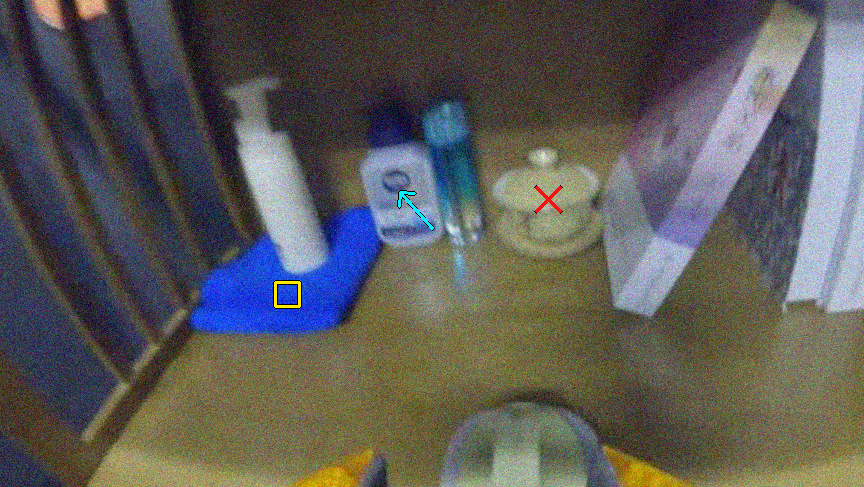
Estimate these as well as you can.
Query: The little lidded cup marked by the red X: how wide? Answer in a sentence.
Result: The real-world width of the little lidded cup marked by the red X is close to 75mm.
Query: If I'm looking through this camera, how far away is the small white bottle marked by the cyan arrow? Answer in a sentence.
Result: The camera is separated from the small white bottle marked by the cyan arrow by 438mm.
